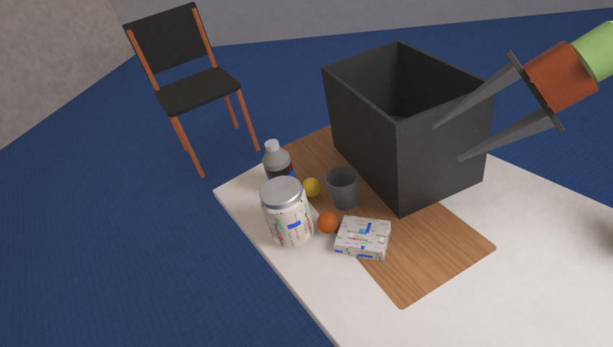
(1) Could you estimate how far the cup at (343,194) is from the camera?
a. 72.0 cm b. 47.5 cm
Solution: a
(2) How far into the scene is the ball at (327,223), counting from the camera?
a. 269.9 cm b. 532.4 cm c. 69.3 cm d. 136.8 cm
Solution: c
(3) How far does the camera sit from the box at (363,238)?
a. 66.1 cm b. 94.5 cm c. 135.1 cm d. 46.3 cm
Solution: a
